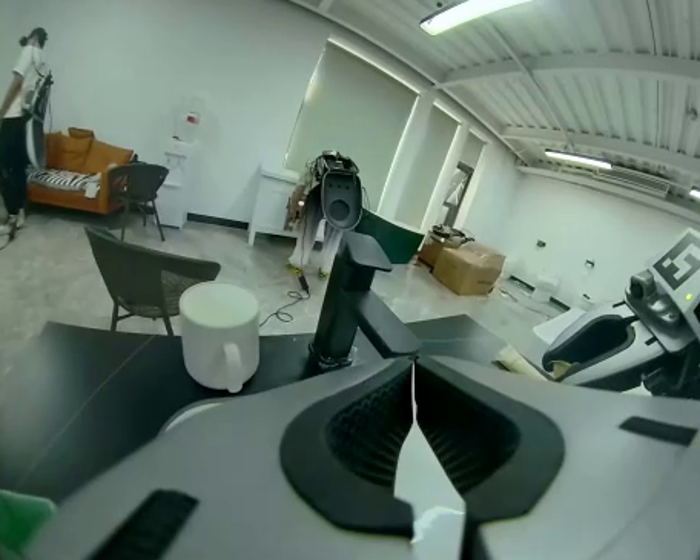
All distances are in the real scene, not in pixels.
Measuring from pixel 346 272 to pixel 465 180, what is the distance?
4.846 metres

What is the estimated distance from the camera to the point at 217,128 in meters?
2.157

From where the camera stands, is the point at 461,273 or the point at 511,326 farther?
the point at 461,273

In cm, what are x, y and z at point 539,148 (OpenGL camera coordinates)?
(366.4, 260.3, -313.4)

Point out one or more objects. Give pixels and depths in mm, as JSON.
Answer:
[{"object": "white cup", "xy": [218, 335], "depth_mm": 216}]

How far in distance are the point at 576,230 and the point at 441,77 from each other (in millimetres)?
3911

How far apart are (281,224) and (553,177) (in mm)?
5234

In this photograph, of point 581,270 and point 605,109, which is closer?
point 605,109

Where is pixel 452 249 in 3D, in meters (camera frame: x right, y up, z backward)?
(1.438, 0.423, -3.054)

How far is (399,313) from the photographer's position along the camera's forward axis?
2.059 meters

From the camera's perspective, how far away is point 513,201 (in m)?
4.383

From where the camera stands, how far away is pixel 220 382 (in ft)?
0.791

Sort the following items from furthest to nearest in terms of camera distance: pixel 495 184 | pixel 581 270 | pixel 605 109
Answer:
1. pixel 495 184
2. pixel 581 270
3. pixel 605 109

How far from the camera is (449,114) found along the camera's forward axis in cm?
302.5

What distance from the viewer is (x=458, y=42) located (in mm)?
1604

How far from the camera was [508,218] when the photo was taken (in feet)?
14.834

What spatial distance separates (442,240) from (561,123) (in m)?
2.444

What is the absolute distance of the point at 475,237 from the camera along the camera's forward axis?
445.9cm
